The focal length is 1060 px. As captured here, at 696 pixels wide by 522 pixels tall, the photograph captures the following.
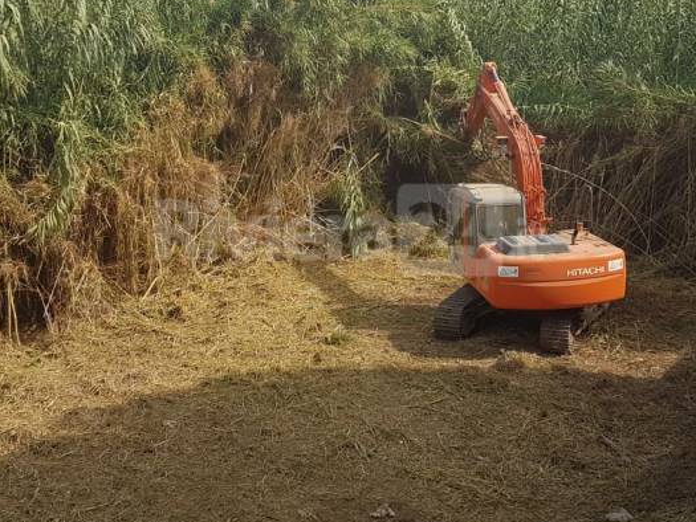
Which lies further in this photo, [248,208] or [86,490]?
[248,208]

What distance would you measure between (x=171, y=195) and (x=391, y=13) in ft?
10.1

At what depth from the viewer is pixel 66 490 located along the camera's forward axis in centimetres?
461

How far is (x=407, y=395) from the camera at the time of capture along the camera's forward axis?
5643mm

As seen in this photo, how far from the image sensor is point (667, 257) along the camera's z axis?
7.90 meters

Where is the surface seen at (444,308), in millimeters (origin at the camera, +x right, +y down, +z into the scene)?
(603, 291, 6595)

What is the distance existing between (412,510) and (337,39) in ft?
16.4

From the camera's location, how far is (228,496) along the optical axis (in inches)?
176

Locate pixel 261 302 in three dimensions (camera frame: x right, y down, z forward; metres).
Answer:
(-0.59, 0.28, 7.25)

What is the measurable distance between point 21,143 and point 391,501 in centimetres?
348

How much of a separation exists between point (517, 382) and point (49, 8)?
12.6 ft

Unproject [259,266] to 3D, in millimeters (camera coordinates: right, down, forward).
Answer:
(-661, 42, 7880)

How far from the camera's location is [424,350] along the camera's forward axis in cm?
641

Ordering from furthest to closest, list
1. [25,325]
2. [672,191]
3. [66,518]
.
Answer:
[672,191] → [25,325] → [66,518]

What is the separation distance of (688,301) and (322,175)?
3043 mm

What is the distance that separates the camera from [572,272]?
6.07m

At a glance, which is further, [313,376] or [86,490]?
[313,376]

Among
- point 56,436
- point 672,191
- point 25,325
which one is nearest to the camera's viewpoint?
point 56,436

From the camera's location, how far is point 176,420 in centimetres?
534

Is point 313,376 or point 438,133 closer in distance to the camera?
point 313,376

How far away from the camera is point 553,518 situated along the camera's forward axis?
4.27 metres

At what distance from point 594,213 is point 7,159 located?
4448 mm

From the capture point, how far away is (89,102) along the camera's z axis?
22.5ft
